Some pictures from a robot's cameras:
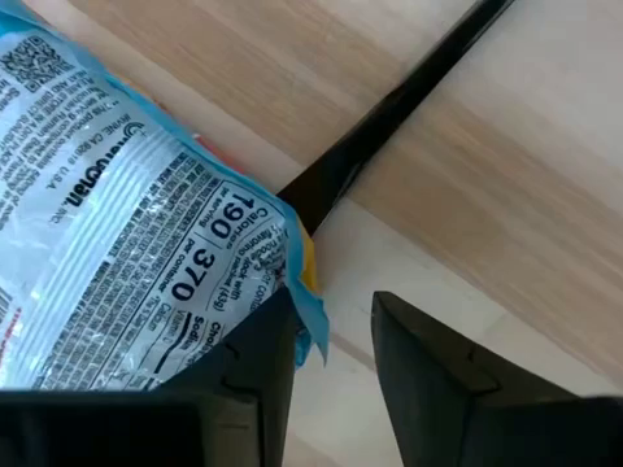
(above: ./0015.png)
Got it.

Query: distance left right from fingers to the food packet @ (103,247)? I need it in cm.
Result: Left 5.1 centimetres
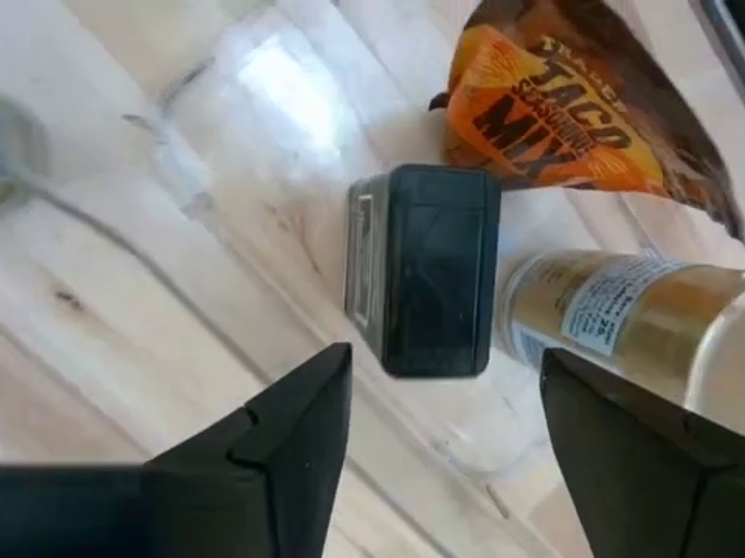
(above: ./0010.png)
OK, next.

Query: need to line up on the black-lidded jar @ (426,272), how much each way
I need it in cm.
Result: Left 0.4 centimetres / up 1.1 centimetres
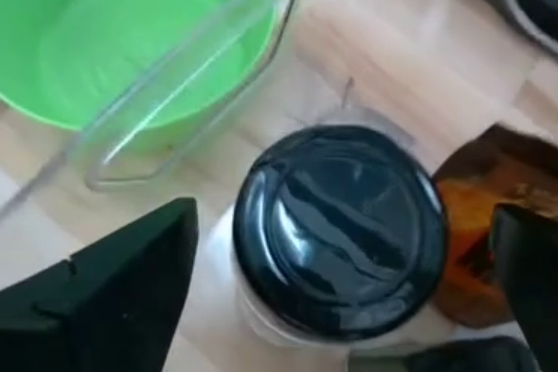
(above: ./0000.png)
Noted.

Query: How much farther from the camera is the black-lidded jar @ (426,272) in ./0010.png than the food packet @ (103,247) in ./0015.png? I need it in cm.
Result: 4.5 centimetres
